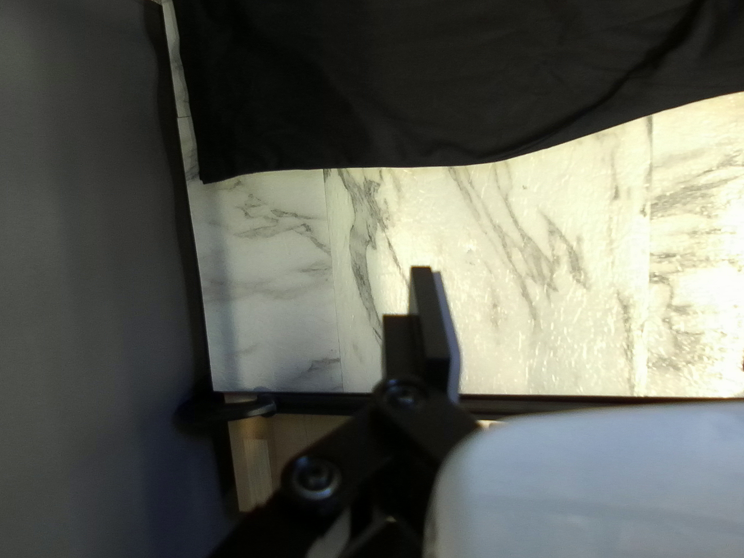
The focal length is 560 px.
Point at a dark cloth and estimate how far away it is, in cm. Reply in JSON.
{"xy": [337, 82], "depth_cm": 54.5}
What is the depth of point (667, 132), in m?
0.49
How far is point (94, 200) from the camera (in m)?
0.51
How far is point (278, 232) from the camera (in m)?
0.59
